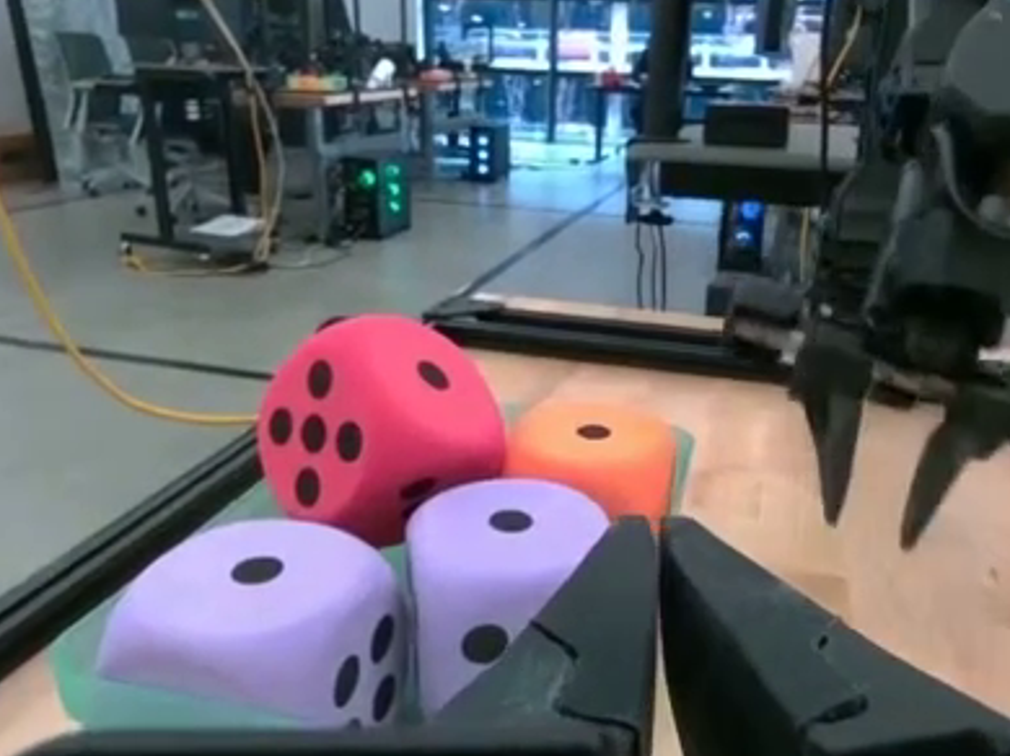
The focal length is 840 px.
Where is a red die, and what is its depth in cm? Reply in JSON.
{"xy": [379, 420], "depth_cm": 34.2}
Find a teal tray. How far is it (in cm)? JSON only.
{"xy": [110, 705], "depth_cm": 25.3}
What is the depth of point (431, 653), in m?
0.296
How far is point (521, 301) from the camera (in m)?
0.847
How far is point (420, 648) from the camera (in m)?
0.299
